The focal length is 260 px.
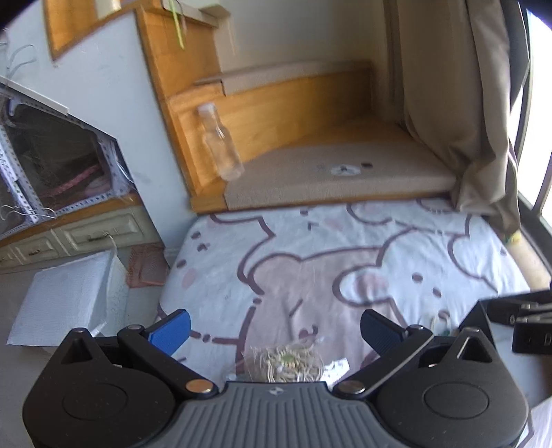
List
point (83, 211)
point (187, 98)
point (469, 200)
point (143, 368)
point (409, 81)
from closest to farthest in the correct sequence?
point (143, 368) < point (187, 98) < point (469, 200) < point (409, 81) < point (83, 211)

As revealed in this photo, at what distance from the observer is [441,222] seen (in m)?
0.477

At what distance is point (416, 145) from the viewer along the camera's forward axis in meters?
0.618

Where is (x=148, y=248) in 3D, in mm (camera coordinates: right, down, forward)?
(-389, -9, 723)

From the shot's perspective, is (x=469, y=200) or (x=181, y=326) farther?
(x=469, y=200)

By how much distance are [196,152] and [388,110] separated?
2.306 feet

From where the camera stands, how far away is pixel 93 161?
70.9cm

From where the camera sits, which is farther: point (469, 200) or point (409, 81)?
point (409, 81)

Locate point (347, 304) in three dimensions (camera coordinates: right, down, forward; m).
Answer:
(0.108, 0.079, 0.372)

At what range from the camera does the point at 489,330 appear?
8.96 inches

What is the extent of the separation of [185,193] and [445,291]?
22.25 inches

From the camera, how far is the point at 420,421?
0.139 ft

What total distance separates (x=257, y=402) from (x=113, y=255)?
68.3 cm

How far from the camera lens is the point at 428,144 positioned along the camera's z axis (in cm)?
58.6

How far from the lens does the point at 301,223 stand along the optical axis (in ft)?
1.730

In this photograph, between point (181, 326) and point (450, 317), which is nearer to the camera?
point (181, 326)

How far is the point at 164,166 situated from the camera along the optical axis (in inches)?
20.10

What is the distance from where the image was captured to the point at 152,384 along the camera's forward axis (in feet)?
0.187

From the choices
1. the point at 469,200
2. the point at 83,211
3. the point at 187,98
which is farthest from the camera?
the point at 83,211

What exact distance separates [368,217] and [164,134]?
0.461 metres

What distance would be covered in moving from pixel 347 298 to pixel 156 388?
35.4cm

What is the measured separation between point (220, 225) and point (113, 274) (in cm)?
35.4

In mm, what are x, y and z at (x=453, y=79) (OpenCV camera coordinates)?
(427, -415, 398)
